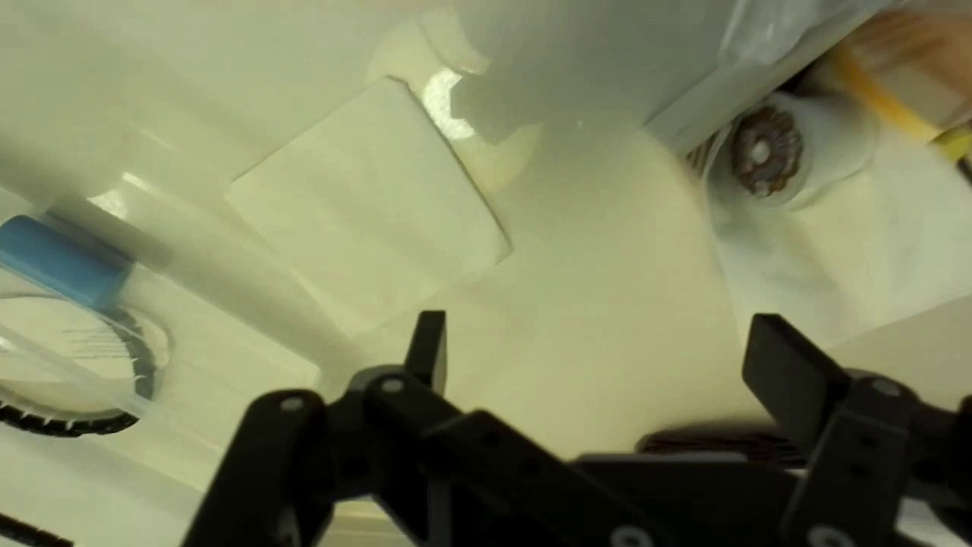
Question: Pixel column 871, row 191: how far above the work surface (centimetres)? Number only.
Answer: 6.5

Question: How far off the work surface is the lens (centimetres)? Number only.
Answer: 31.3

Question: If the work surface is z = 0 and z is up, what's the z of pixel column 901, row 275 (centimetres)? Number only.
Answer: 8.6

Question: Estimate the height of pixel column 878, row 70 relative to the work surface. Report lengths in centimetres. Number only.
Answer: 6.4

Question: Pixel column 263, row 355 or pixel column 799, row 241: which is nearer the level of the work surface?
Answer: pixel column 263, row 355

